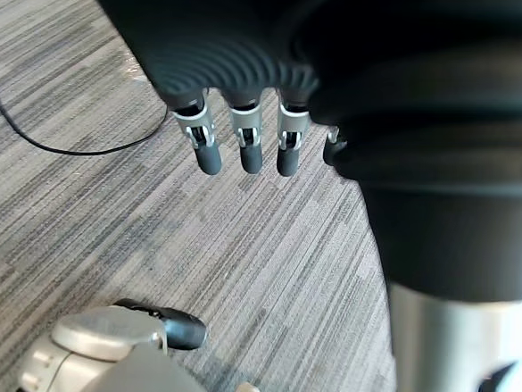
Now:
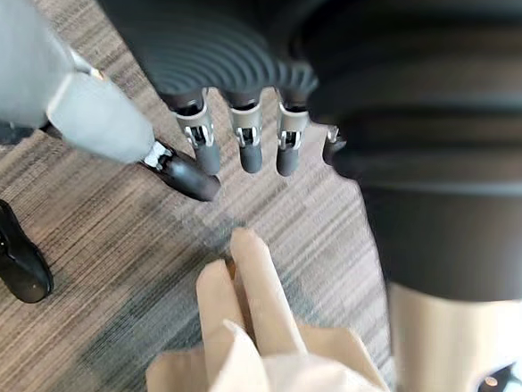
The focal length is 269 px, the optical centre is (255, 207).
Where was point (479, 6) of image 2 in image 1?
on the gripper
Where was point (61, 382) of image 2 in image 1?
out of view
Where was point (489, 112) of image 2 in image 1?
on the gripper
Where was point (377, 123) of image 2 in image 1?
on the gripper
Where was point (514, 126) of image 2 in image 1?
on the gripper
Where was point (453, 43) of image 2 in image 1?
on the gripper
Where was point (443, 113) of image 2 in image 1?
on the gripper
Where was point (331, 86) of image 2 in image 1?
on the gripper
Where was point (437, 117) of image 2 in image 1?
on the gripper
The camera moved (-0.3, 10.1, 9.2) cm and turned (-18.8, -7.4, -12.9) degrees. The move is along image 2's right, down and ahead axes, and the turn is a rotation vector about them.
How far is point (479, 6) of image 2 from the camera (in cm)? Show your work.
Match in image 1: it moves with the camera, so can't triangulate
Estimated depth ≈ 4.2 cm
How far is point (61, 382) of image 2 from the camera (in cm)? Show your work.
Match in image 1: out of view, so can't triangulate
Estimated depth ≈ 53.6 cm
